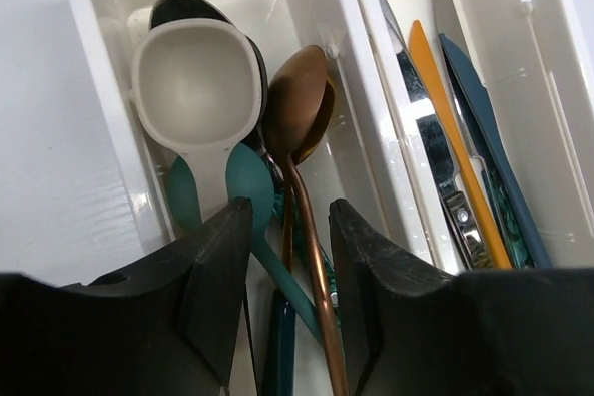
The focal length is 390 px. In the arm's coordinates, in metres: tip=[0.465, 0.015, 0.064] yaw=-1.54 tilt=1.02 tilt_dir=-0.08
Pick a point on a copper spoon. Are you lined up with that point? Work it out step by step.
Copper spoon: at (292, 100)
Spot straight below the gripper: (281, 204)
Offset right in the picture: about 0.001 m
Offset up in the picture: about 0.039 m
Picture right, in the arm's axes = (cos(yaw), sin(yaw)) = (cos(-1.54), sin(-1.54)) = (0.031, -1.000)
Picture up, in the arm's axes = (-sin(yaw), cos(yaw)) = (1.000, 0.031)
Move = offset right * picture right + offset up * picture up = 0.001 * (0.031, -1.000) + 0.039 * (1.000, 0.031) = (0.039, 0.000) m
New position = tip + move = (0.465, 0.015) + (0.039, 0.000) = (0.504, 0.015) m
Distance to move = sqrt(0.039^2 + 0.000^2) = 0.039 m
Lined up (within 0.02 m)? 0.039 >= 0.02, so no
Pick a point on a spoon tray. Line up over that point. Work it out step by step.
Spoon tray: at (80, 15)
Spot straight below the gripper: (281, 204)
Offset right in the picture: about -0.071 m
Offset up in the picture: about 0.061 m
Picture right, in the arm's axes = (cos(yaw), sin(yaw)) = (cos(-1.54), sin(-1.54)) = (0.031, -1.000)
Picture up, in the arm's axes = (-sin(yaw), cos(yaw)) = (1.000, 0.031)
Move = offset right * picture right + offset up * picture up = -0.071 * (0.031, -1.000) + 0.061 * (1.000, 0.031) = (0.059, 0.073) m
New position = tip + move = (0.465, 0.015) + (0.059, 0.073) = (0.524, 0.088) m
Distance to move = sqrt(0.059^2 + 0.073^2) = 0.094 m
Lined up to begin with (within 0.02 m)? 0.094 >= 0.02, so no
